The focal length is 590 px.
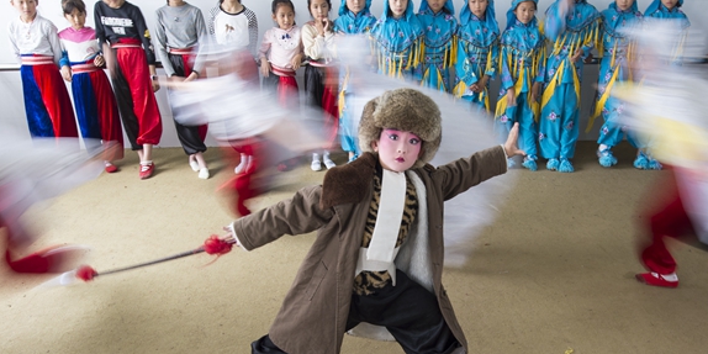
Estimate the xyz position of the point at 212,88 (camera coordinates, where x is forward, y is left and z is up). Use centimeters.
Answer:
(397, 93, 58)

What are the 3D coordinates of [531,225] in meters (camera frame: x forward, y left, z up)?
(3.51, -1.07, -0.29)

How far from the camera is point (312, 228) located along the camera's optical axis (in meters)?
1.77

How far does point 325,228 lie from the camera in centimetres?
179

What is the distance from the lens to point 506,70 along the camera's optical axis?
14.0ft

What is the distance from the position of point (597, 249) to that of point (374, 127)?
201 centimetres

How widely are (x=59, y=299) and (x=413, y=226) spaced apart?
1.97m

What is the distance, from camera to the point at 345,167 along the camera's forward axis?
166 cm

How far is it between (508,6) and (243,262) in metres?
2.92

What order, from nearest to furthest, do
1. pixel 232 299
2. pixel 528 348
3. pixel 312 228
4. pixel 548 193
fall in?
pixel 312 228, pixel 528 348, pixel 232 299, pixel 548 193

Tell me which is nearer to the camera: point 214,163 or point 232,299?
point 232,299

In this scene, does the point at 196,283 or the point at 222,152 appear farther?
the point at 222,152

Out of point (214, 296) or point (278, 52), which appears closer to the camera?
point (214, 296)

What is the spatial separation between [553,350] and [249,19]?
3118mm

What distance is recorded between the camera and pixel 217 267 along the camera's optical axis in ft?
10.2

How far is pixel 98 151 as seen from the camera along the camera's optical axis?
3021 millimetres

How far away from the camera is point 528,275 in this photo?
2.93 m

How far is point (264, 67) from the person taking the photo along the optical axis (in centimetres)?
439

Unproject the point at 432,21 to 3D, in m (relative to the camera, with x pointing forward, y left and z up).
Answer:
(4.19, -0.55, 1.08)

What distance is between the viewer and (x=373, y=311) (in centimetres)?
186

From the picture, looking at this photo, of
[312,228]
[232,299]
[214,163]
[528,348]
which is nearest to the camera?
[312,228]

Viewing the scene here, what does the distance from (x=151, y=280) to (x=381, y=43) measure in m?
2.24

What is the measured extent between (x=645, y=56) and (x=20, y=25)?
13.3 feet
